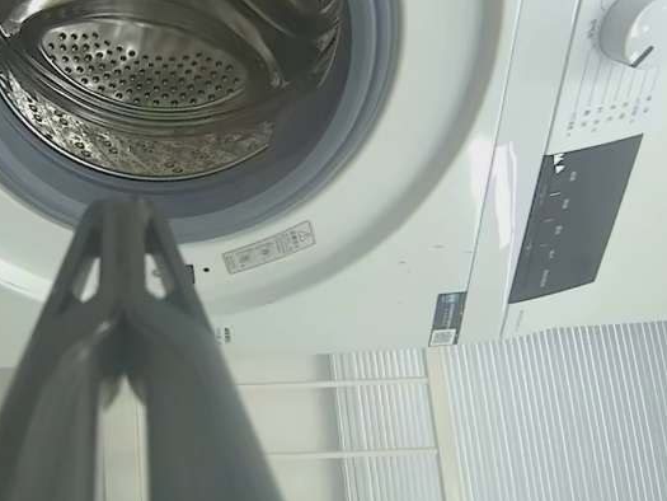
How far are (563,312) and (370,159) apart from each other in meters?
0.26

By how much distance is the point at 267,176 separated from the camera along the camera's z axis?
0.53 metres

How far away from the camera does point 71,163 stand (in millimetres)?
507

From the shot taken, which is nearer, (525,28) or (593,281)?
(525,28)

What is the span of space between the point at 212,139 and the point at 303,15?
0.407 ft

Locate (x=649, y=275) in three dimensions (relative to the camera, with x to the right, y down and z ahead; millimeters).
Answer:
(283, 19, 679)

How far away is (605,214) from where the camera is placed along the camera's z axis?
60.0 cm

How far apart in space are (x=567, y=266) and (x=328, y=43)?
0.997ft

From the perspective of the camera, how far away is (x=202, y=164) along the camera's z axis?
1.708 ft

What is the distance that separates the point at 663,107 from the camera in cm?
55.0

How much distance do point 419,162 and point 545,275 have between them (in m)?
0.17

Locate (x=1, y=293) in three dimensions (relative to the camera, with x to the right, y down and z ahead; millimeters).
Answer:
(-294, 44, 519)

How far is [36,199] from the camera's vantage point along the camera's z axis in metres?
0.49

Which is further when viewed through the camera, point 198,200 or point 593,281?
point 593,281

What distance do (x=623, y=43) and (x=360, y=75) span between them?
0.567 feet

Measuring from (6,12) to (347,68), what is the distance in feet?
0.87

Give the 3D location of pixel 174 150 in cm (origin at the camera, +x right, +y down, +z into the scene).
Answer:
(-13.1, -8.3, 51.3)

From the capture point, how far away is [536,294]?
63.4cm

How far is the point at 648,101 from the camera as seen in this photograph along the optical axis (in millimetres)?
538

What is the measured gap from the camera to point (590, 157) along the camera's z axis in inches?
21.73

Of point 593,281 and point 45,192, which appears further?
point 593,281
